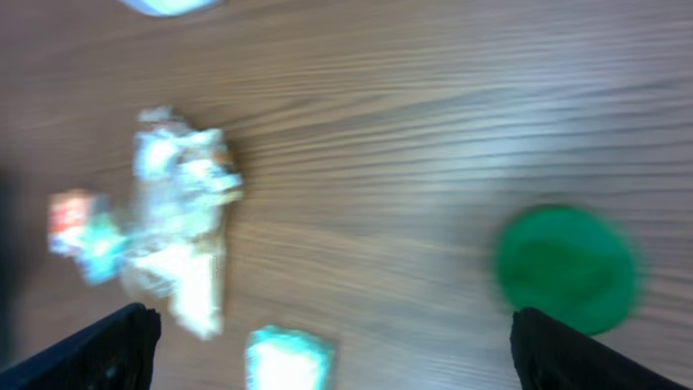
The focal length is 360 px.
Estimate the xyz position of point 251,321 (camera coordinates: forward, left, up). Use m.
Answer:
(0.370, 0.098, -0.131)

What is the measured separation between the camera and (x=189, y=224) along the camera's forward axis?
35.6 cm

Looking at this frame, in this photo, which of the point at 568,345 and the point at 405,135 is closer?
the point at 568,345

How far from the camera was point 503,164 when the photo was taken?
0.867 feet

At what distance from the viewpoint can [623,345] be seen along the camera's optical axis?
0.785 feet

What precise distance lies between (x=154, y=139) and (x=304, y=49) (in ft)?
0.59

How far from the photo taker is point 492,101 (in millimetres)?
266

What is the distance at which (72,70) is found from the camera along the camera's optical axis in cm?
48.3

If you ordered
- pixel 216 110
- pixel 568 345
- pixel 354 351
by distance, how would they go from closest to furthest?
pixel 568 345 < pixel 354 351 < pixel 216 110

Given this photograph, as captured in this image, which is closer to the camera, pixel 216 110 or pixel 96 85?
pixel 216 110

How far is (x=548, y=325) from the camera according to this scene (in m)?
0.08

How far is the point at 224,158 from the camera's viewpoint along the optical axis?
341 millimetres

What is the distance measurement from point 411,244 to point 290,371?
166 mm

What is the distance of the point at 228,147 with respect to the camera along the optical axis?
37.2 centimetres

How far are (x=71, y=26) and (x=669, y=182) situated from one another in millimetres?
671

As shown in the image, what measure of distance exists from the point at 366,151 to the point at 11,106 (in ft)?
2.00

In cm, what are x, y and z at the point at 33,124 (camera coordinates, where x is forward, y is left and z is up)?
(53.0, 47.3, 10.6)

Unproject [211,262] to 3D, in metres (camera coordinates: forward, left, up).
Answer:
(0.364, 0.137, -0.068)

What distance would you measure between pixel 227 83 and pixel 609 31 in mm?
325

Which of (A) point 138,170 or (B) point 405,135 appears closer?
(B) point 405,135

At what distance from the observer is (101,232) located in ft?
1.37

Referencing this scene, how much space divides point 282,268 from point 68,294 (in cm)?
38.7

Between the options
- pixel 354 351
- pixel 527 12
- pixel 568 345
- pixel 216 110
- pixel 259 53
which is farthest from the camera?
pixel 216 110
